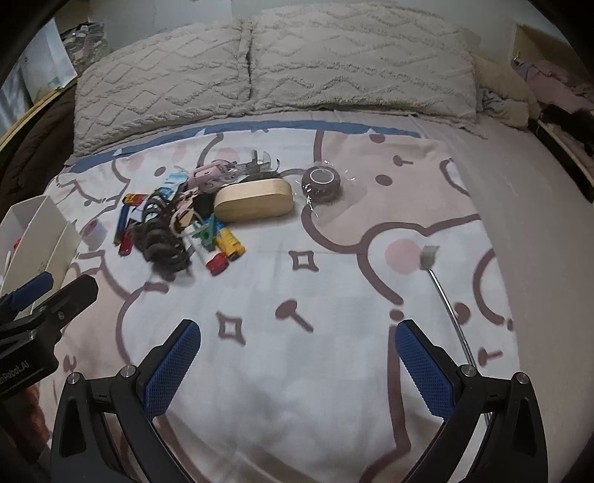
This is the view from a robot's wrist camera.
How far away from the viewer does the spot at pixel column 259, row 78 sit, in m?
It's roughly 0.445 m from the lens.
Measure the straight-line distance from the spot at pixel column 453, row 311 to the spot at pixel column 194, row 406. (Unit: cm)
24.8 cm
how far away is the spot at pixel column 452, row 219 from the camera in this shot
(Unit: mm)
The camera is 233 mm from the spot at pixel column 452, row 219.
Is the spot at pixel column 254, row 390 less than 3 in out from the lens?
no
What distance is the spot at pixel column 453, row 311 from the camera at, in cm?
Estimated at 17.9 cm.
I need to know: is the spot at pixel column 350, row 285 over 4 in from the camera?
yes
